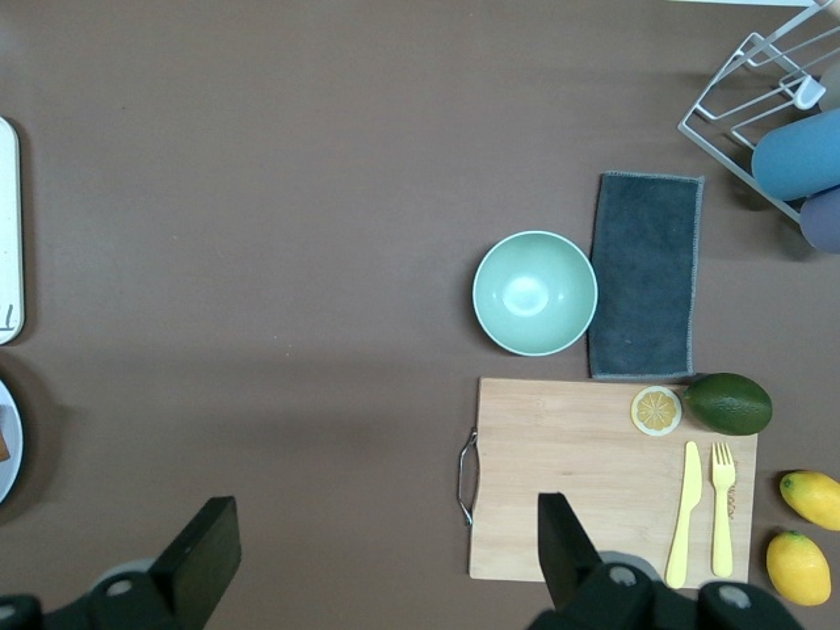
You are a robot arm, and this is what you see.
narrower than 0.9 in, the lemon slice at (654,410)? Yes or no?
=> No.
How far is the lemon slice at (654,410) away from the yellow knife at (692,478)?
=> About 3.7 in, straight-line.
